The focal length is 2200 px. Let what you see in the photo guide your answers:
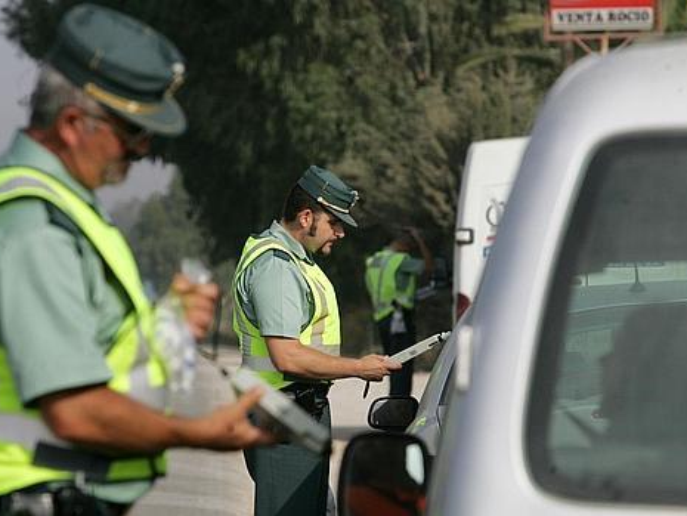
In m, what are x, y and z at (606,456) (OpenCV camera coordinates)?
(0.41, 0.31, 3.43)

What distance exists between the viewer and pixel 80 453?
380cm

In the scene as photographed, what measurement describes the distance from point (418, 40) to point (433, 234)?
11.5 metres

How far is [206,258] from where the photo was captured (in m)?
68.5

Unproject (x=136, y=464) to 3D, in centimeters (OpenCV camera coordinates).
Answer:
(-37, 37, 389)

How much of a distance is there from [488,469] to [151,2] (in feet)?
140

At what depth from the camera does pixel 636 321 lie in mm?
3608

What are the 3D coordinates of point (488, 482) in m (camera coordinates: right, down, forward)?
(0.22, 0.34, 3.35)

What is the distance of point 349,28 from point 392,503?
40.1 metres

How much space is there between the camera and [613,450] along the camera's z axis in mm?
3437

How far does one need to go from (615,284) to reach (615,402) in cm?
127

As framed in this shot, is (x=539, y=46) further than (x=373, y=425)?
Yes

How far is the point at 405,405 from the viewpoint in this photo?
6.98m

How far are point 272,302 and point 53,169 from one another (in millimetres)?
3220

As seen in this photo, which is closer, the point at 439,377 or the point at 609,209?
the point at 609,209

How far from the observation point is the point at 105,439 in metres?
3.68

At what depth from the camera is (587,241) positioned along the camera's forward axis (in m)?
3.45

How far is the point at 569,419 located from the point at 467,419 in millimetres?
225

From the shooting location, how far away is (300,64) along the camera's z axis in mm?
44055

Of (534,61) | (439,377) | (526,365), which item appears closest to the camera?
(526,365)

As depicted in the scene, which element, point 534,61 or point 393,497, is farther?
point 534,61

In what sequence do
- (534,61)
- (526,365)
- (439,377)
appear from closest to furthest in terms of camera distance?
(526,365), (439,377), (534,61)

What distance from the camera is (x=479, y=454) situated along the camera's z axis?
3.37 meters
